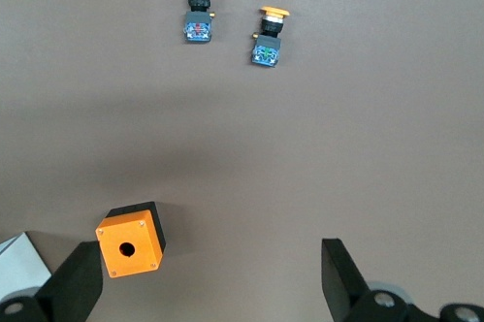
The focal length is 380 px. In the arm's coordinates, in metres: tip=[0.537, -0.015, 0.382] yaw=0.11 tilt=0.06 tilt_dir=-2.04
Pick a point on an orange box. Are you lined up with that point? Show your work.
Orange box: at (131, 237)
Where the gripper would land: (234, 107)
Offset right in the image ≈ -0.143 m
Offset up in the image ≈ -0.169 m
Image right, in the arm's axes = (cos(yaw), sin(yaw)) = (cos(0.11), sin(0.11)) = (0.994, 0.110)
Image up, in the arm's axes = (-sin(yaw), cos(yaw)) = (-0.110, 0.994)
Move = offset right · image right + offset up · image up = -0.143 · (0.994, 0.110) + (-0.169) · (-0.110, 0.994) = (-0.124, -0.184) m
Goal = tip + move = (0.537, -0.015) + (-0.124, -0.184) = (0.413, -0.199) m
Length of the move = √((-0.124)² + (-0.184)²) = 0.222 m
Lined up (within 0.02 m)? 0.222 ≥ 0.02, so no
